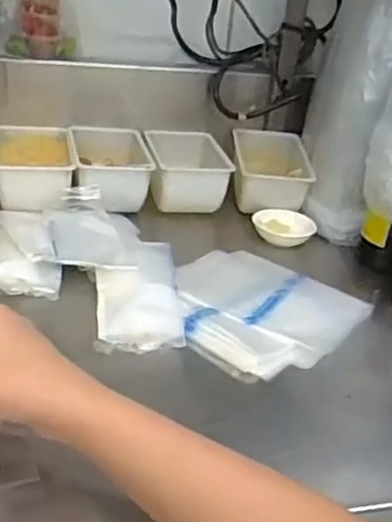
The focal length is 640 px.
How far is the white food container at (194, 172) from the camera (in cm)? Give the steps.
Edges: (152, 171), (234, 171)
Actual span ~ 10.2 cm
Span in pixels = 234 - 152 = 82 px
Depth = focal length * actual span / span in pixels = 640 * 10.2 / 82 = 79.6 cm
